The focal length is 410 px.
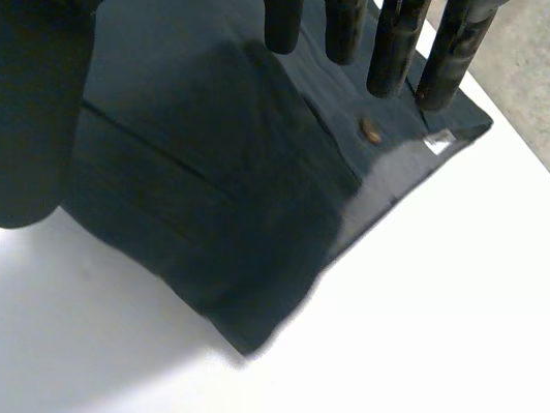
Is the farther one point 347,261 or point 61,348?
point 347,261

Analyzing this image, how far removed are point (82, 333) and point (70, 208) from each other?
42 mm

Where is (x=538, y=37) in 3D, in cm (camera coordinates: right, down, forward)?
(36.9, -23.7, 56.7)

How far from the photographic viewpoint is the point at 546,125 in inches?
22.75

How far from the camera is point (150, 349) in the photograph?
126mm

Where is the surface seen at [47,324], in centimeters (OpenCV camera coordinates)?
(-6.5, 3.3, 11.4)

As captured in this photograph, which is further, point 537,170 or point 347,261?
point 537,170

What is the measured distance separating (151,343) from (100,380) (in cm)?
1.8

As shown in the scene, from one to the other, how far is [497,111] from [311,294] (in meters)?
0.56

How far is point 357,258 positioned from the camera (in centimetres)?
20.6

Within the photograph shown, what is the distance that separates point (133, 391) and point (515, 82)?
662 millimetres

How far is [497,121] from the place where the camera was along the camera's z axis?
56.3 centimetres

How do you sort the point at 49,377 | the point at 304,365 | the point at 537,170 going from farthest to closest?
the point at 537,170 > the point at 304,365 > the point at 49,377

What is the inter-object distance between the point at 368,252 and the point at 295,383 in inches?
3.40

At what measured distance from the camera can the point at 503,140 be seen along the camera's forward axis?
52.1 cm

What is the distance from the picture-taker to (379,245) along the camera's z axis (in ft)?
0.73

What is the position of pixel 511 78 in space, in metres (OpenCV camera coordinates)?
(0.348, -0.189, 0.597)

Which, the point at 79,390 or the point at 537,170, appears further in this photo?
the point at 537,170

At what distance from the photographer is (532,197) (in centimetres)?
46.1

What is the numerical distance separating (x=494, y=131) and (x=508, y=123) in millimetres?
101

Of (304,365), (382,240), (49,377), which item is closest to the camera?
(49,377)

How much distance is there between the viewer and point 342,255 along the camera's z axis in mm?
201

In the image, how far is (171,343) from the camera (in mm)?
130
